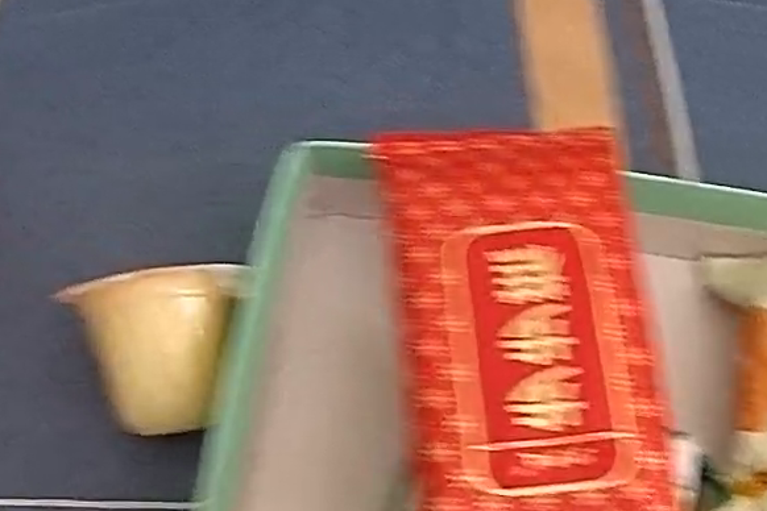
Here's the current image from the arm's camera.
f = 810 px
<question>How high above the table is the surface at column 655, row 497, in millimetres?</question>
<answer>38</answer>
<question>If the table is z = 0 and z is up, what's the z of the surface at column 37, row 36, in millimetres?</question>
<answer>0</answer>
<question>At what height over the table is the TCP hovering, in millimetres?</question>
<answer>60</answer>
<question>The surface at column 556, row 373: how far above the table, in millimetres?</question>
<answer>37</answer>
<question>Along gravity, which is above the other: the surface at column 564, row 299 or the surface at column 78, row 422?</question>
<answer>surface at column 564, row 299</answer>
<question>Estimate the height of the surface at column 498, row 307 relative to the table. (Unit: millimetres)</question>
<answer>36</answer>
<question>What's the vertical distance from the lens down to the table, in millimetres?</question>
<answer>192</answer>
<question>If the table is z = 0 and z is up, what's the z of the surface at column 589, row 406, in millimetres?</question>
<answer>38</answer>
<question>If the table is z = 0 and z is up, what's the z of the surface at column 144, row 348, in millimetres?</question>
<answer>26</answer>
